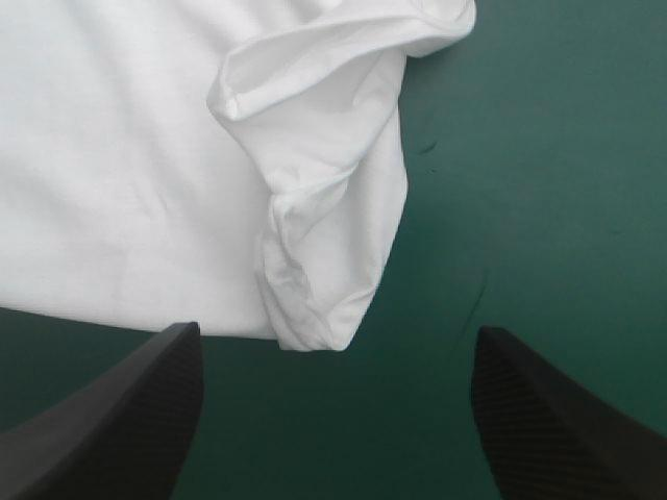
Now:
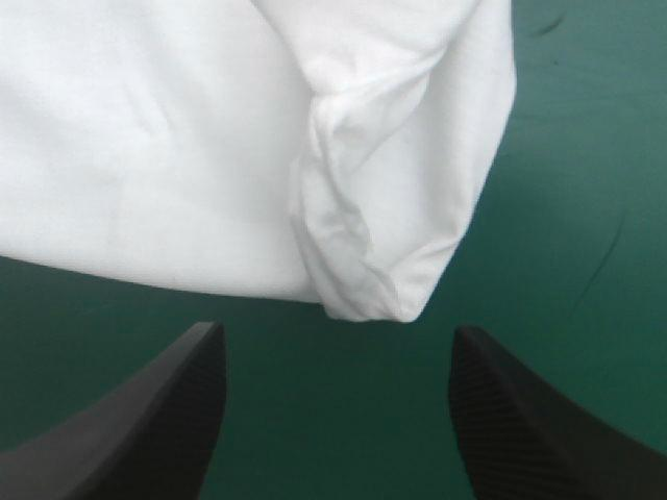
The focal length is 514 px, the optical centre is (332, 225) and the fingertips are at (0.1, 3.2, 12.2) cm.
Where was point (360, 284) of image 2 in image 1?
[304, 320]
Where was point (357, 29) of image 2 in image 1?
[300, 154]
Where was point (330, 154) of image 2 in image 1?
[283, 230]
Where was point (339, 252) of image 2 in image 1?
[289, 295]
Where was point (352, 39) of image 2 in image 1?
[297, 160]
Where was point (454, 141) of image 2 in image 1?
[367, 222]
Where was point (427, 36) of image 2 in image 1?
[344, 158]
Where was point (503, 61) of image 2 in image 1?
[397, 171]
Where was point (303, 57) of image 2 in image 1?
[265, 171]
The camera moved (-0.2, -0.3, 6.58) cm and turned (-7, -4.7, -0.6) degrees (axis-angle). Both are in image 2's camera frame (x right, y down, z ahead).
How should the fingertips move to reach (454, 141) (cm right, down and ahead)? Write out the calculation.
Match in image 1: (367, 222)
Lens distortion: small
Without the rotation = (367, 222) rotated by (7, 4.7, 0.6) degrees = (411, 159)
Shift in x = 411 - 454 = -43 px
Pixels from centre = 411 - 332 = 79 px
Depth = (focal length · move right - pixels from centre · move ahead) / shift = (514 · (-0.2) - 79 · 6.58) / (-43) = (-102.8 - 519.82) / (-43) = -622.62 / (-43) = 14.5 cm
Right of the camera = (x - centre x) · depth / focal length = (454 - 332) · 14.5 / 514 = 3.4 cm
Down from the camera = (y - centre y) · depth / focal length = (141 - 225) · 14.5 / 514 = -2.4 cm
From the fingertips = (right, down, depth) - fingertips = (3.4, -2.4, 14.5) - (0.1, 3.2, 12.2) = (3.3, -5.6, 2.3) cm
If I closed now, would that point be between the fingertips? no
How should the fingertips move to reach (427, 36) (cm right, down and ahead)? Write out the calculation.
Match in image 1: (344, 158)
Lens distortion: small
Without the rotation = (344, 158) rotated by (7, 4.7, 0.6) degrees = (388, 93)
Shift in y = 93 - 36 = 57 px
Pixels from centre = 93 - 225 = -132 px
Depth = (focal length · move down - pixels from centre · move ahead) / shift = (514 · (-0.3) - (-132) · 6.58) / 57 = (-154.2 - (-868.56)) / 57 = 714.36 / 57 = 12.5 cm
Right of the camera = (x - centre x) · depth / focal length = (427 - 332) · 12.5 / 514 = 2.3 cm
Down from the camera = (y - centre y) · depth / focal length = (36 - 225) · 12.5 / 514 = -4.6 cm
From the fingertips = (right, down, depth) - fingertips = (2.3, -4.6, 12.5) - (0.1, 3.2, 12.2) = (2.2, -7.8, 0.3) cm
If I closed now, would that point be between the fingertips? no
